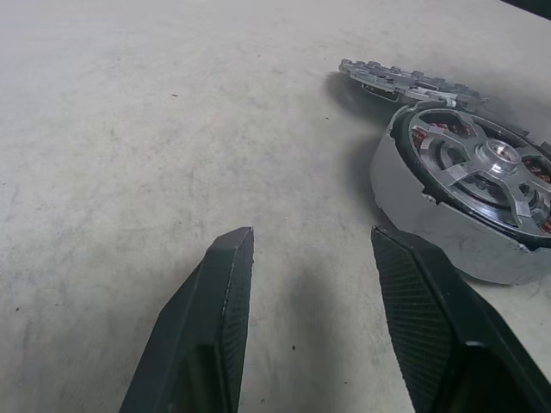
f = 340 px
Question: From this vantage point, how far off is the motor housing at pixel (x=448, y=228)? A rough figure will do.
Answer: 5 inches

Question: Looking at this photo, what's the depth of point (x=20, y=388)? A rough figure will do.
Answer: 3 inches

Question: What distance separates point (x=426, y=108) from the camera? A rough figure will do.
Answer: 6 inches

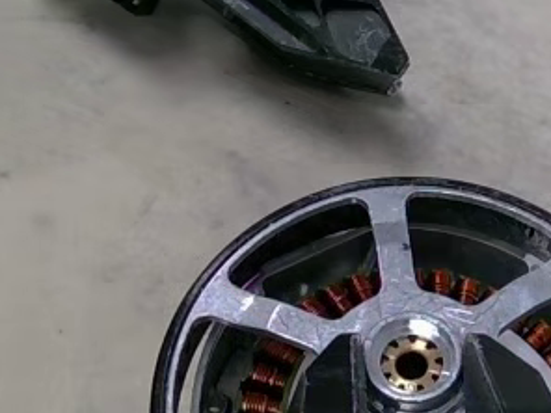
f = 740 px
Question: From this vantage point, how far off is the spoked rotor at pixel (x=412, y=365)? A rough figure will do.
Answer: 4 inches

Question: Looking at this photo, what's the depth of point (x=257, y=268)? A rough figure will do.
Answer: 5 inches

Question: What distance separates point (x=149, y=259) from the camera? A rough figure will do.
Answer: 7 inches

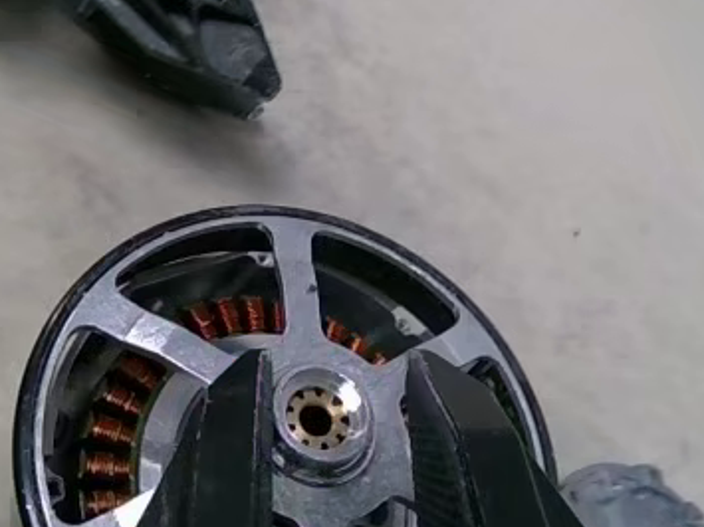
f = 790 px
Question: From this vantage point, how far off is point (x=470, y=36)? A rough figure will do.
Answer: 12 inches

Question: Looking at this photo, what's the depth of point (x=48, y=422)? A rough figure will do.
Answer: 4 inches

Question: What distance separates point (x=381, y=314) from the camera? A rough figure will do.
Answer: 5 inches

